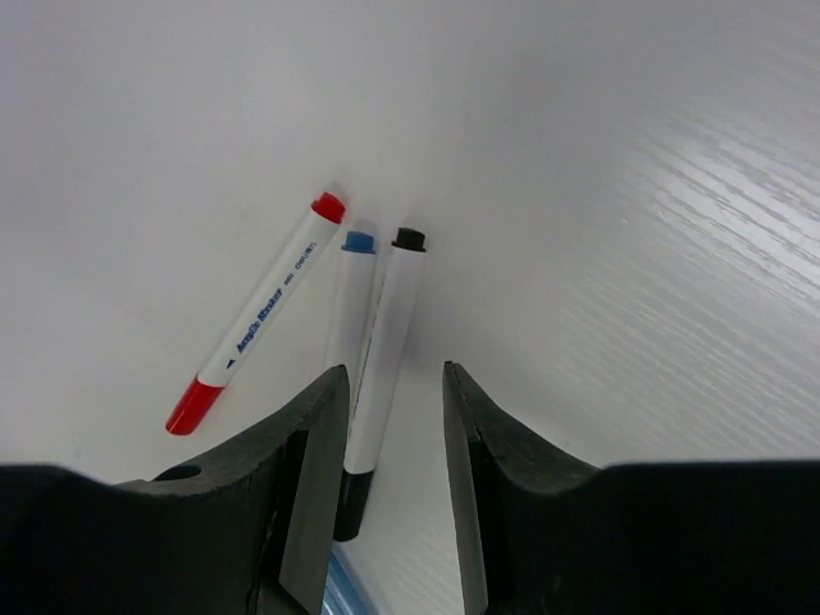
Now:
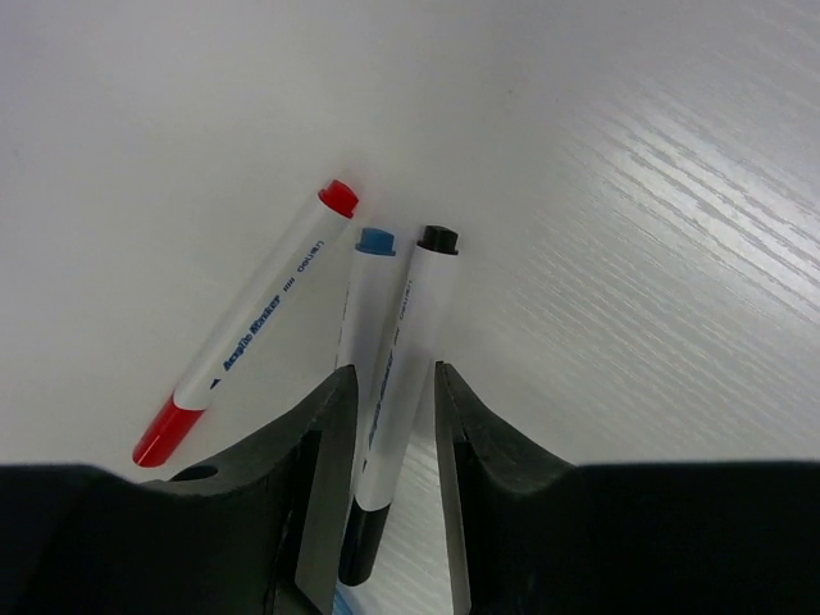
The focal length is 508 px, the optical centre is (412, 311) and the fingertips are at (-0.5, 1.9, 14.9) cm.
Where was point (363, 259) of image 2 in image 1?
[348, 257]
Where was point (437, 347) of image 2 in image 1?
[410, 330]
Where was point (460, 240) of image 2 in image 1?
[427, 239]
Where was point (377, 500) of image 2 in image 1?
[361, 463]
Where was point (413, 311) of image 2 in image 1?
[387, 301]
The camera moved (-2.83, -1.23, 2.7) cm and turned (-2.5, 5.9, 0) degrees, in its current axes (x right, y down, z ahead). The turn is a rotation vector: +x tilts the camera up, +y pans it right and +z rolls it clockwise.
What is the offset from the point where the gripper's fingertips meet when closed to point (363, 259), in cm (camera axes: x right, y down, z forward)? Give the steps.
Match in image 1: (348, 257)
Lens distortion: small
Without the rotation = (348, 257) rotated by (2.5, -5.9, 0) degrees = (293, 233)
Parallax in x = 293 - 363 = -70 px
Pixels from centre = 293 - 412 = -119 px
Depth = (focal length · move right - pixels from centre · move ahead) / parallax = (508 · (-2.83) - (-119) · 2.7) / (-70) = (-1437.64 - (-321.3)) / (-70) = -1116.34 / (-70) = 15.9 cm
Right of the camera = (x - centre x) · depth / focal length = (363 - 412) · 15.9 / 508 = -1.5 cm
Down from the camera = (y - centre y) · depth / focal length = (259 - 311) · 15.9 / 508 = -1.6 cm
Offset = (right, down, depth) - fingertips = (-1.5, -1.6, 15.9) - (-0.5, 1.9, 14.9) = (-1.0, -3.5, 1.0) cm
Between the fingers? no
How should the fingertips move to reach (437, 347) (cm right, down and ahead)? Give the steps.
Match in image 1: (410, 330)
Lens distortion: small
Without the rotation = (410, 330) rotated by (2.5, -5.9, 0) degrees = (357, 308)
Parallax in x = 357 - 437 = -80 px
Pixels from centre = 357 - 412 = -55 px
Depth = (focal length · move right - pixels from centre · move ahead) / parallax = (508 · (-2.83) - (-55) · 2.7) / (-80) = (-1437.64 - (-148.5)) / (-80) = -1289.14 / (-80) = 16.1 cm
Right of the camera = (x - centre x) · depth / focal length = (437 - 412) · 16.1 / 508 = 0.8 cm
Down from the camera = (y - centre y) · depth / focal length = (347 - 311) · 16.1 / 508 = 1.1 cm
Offset = (right, down, depth) - fingertips = (0.8, 1.1, 16.1) - (-0.5, 1.9, 14.9) = (1.3, -0.8, 1.2) cm
Between the fingers? maybe
